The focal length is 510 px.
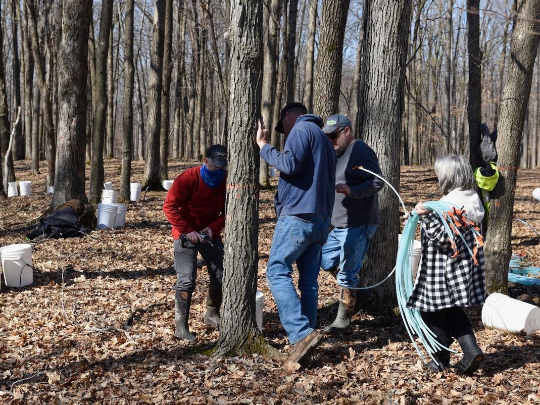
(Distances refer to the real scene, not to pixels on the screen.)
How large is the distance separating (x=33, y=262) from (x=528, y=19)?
6.78 metres

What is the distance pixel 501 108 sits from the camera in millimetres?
6015

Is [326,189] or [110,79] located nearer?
[326,189]

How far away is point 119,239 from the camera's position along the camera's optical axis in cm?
867

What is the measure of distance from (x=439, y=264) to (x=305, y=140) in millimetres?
1380

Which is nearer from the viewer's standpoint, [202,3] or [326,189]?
[326,189]

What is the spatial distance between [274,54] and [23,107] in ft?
74.9

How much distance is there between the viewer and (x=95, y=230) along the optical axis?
9.20 meters

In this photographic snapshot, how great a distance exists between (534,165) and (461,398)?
3553 centimetres

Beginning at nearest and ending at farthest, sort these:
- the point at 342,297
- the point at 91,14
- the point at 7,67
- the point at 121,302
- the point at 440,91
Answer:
the point at 342,297, the point at 121,302, the point at 91,14, the point at 440,91, the point at 7,67

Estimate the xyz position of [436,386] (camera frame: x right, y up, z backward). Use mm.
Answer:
(1253, -1380, -3858)

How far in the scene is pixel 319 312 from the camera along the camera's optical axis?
5.41 m

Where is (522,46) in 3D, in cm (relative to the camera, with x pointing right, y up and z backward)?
(289, 179, -591)

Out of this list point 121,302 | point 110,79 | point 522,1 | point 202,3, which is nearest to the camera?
point 121,302

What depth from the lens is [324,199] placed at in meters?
3.88

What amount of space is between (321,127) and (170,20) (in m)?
11.9

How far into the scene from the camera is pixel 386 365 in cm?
421

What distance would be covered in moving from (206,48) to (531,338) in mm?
26108

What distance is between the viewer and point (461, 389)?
150 inches

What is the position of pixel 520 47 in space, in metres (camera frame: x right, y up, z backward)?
(2.87, 1.78, -5.91)

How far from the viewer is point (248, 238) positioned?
4.01m

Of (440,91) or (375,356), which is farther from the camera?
(440,91)

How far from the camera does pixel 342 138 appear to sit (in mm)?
4640
